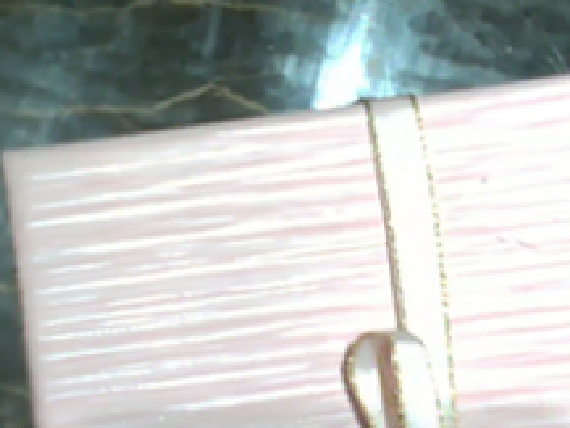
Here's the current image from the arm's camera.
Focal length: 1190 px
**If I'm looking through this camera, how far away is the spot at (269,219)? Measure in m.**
From the lens, the spot at (269,219) is about 0.219 m away.

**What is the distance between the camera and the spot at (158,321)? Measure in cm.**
The spot at (158,321) has a depth from the camera of 21.7 cm.

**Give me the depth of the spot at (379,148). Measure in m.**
From the lens, the spot at (379,148) is about 0.221 m away.

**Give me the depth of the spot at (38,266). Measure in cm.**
The range from the camera to the spot at (38,266) is 21.8 cm.

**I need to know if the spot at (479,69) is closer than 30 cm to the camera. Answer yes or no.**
Yes

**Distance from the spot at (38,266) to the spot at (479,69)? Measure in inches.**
The distance of the spot at (479,69) from the spot at (38,266) is about 4.1 in.

